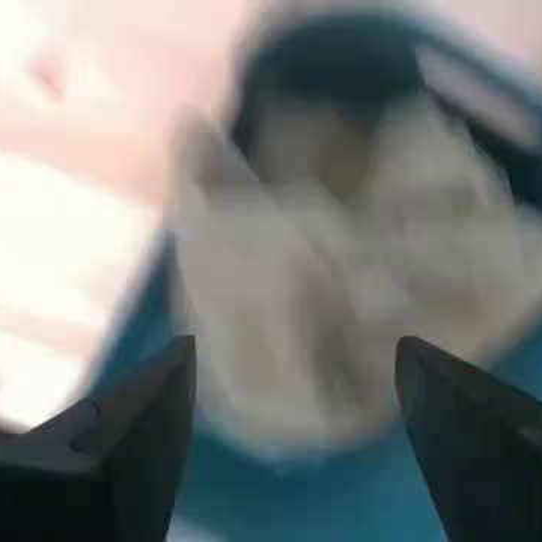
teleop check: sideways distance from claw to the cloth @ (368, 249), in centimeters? Right by 3.4 centimetres.
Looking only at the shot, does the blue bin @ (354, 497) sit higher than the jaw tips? No.
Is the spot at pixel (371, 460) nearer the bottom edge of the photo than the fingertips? Yes.
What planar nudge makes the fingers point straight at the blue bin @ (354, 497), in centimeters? Right by 4.5 centimetres; down by 16.4 centimetres.
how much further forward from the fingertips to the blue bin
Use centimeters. 12.0 centimetres.
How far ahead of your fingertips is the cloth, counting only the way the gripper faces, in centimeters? 9.3 centimetres.
